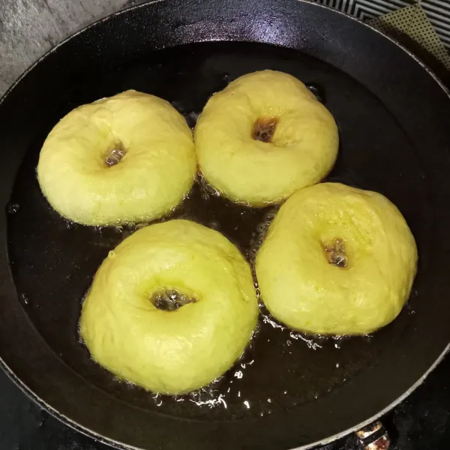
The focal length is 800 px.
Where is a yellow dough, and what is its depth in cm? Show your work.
Location: (176, 331)
Endpoints: (98, 362), (241, 254)
Size in pixels = √((241 − 98)² + (362 − 254)²) = 179 px
Actual size ≈ 10.0 cm
Depth = focal length × actual size ÷ size in pixels = 800 × 10.0 ÷ 179 = 44.7 cm
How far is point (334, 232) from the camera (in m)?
0.473
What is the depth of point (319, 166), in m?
0.492
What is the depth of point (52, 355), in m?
0.460
